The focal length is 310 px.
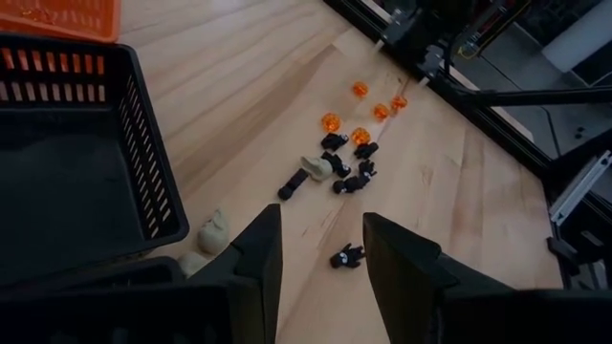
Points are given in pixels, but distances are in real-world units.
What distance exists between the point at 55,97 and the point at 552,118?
13.722 ft

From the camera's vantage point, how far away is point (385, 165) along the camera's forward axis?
38.6 cm

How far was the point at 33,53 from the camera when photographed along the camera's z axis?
199 mm

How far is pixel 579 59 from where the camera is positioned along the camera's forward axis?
12.634 ft

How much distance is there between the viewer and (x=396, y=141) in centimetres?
42.7

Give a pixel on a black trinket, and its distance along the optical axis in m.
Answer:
(346,255), 0.270 m

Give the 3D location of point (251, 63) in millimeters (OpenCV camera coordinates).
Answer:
(-68, -134, 370)

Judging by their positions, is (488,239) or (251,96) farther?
(488,239)

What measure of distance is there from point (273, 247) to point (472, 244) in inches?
15.08

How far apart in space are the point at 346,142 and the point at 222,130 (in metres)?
0.150

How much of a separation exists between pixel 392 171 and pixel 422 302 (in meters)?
0.335

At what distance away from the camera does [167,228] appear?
0.608ft

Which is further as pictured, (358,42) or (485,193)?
(358,42)

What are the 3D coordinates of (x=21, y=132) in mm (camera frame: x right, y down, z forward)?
(-196, -29, 209)

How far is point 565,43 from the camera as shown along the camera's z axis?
151.69 inches

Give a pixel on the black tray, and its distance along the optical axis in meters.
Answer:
(77, 163), 0.216 meters

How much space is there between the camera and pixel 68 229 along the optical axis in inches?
7.58

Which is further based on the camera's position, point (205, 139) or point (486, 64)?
point (486, 64)

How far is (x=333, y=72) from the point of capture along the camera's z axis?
17.64 inches
